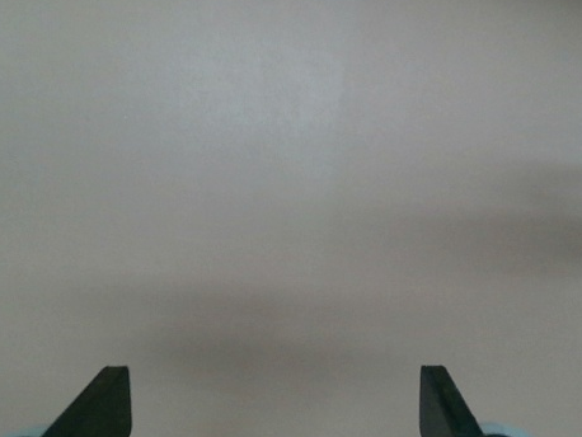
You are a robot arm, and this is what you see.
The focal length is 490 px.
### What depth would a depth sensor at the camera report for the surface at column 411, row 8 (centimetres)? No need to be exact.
Looks like 63 cm.

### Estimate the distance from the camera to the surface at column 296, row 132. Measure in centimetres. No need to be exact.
The depth is 65 cm.

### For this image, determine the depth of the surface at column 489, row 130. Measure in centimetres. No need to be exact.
Close to 66 cm.

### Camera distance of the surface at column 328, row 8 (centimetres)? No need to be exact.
Depth: 63 cm.

